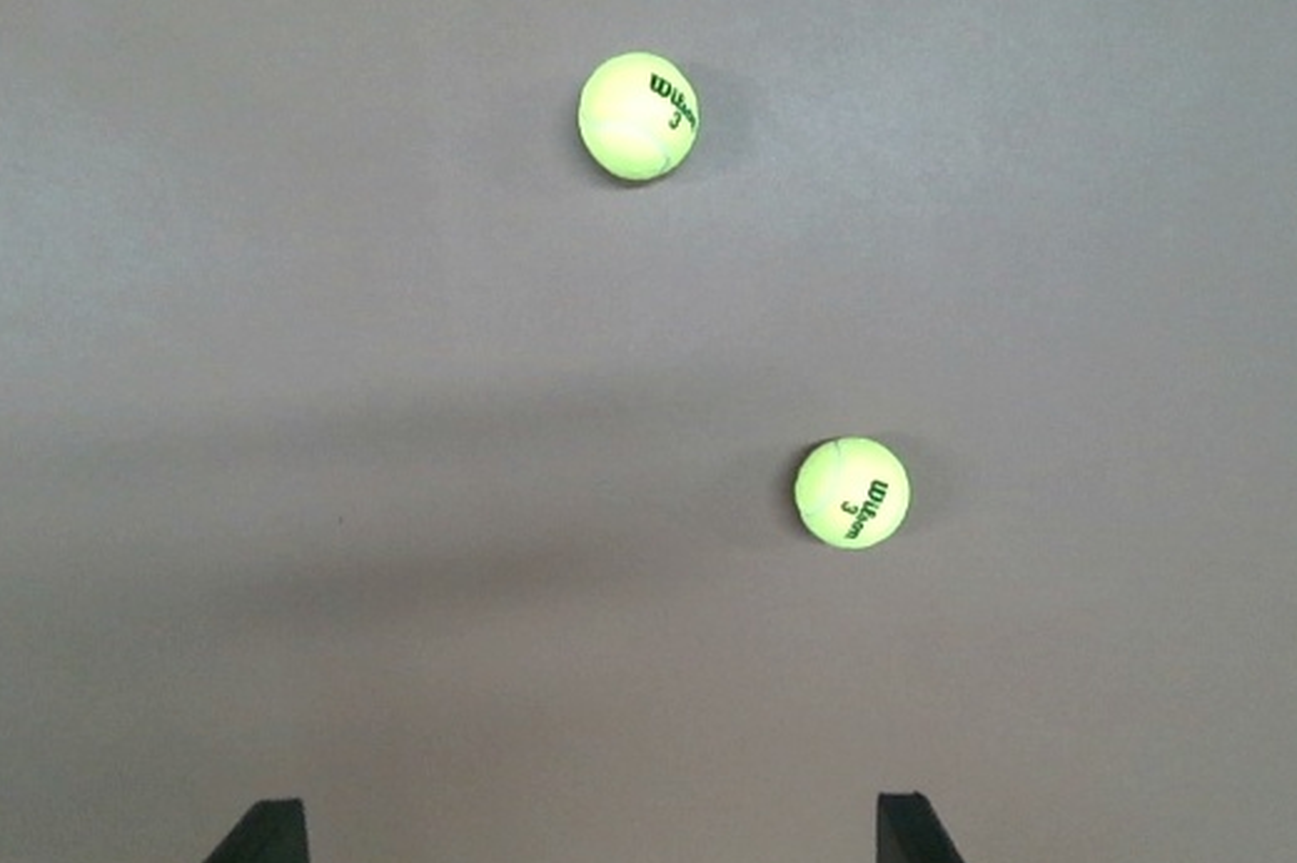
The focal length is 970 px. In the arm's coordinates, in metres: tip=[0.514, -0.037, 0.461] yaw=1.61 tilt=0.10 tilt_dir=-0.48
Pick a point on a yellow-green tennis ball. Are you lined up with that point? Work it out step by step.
Yellow-green tennis ball: pixel (637, 101)
Going straight down, the gripper lands at: (669, 406)
Gap right in the image ≈ -0.013 m
Gap up in the image ≈ 0.176 m
Image right, in the arm's axes = (cos(yaw), sin(yaw)) = (cos(1.61), sin(1.61)) = (-0.039, 0.999)
Image up, in the arm's axes = (-sin(yaw), cos(yaw)) = (-0.999, -0.039)
Move = gap right * image right + gap up * image up = -0.013 * (-0.039, 0.999) + 0.176 * (-0.999, -0.039) = (-0.175, -0.020) m
Goal = tip + move = (0.514, -0.037) + (-0.175, -0.020) = (0.339, -0.057) m
Distance to move = sqrt((-0.175)^2 + (-0.020)^2) = 0.176 m
Lined up (within 0.02 m)? 0.176 >= 0.02, so no
